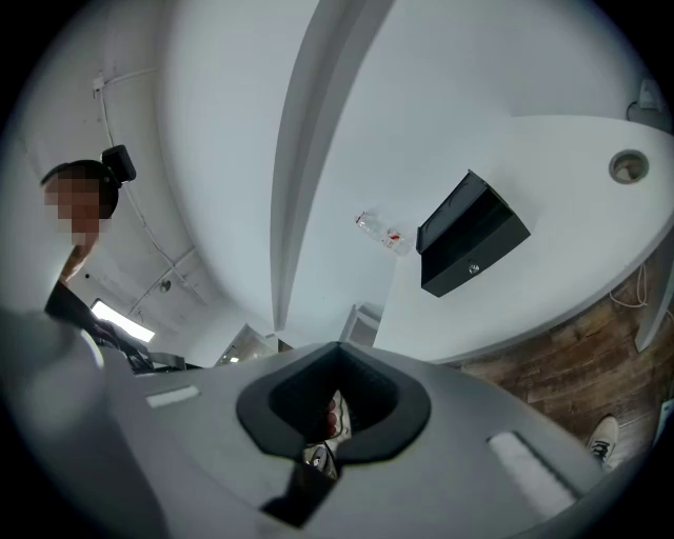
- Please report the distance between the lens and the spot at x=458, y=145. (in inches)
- 15.5 inches
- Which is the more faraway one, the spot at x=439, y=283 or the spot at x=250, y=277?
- the spot at x=250, y=277
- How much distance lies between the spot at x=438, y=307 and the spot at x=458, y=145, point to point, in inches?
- 21.8 inches
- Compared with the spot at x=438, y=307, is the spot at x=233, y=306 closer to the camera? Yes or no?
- no
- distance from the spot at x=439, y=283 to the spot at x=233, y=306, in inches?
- 162.1 inches
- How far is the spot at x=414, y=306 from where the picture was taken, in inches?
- 16.8 inches
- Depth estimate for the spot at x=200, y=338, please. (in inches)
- 109.2 inches
